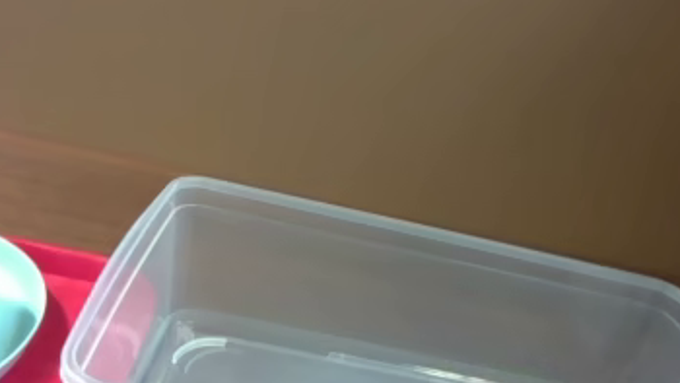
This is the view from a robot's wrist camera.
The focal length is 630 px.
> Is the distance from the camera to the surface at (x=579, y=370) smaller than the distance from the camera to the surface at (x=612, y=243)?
Yep
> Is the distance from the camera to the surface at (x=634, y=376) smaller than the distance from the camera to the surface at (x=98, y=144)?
Yep
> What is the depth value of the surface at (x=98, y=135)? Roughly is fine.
60 centimetres
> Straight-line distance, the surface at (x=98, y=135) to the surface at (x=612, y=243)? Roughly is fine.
52 centimetres
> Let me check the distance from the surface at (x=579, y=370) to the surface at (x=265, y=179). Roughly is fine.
34 centimetres
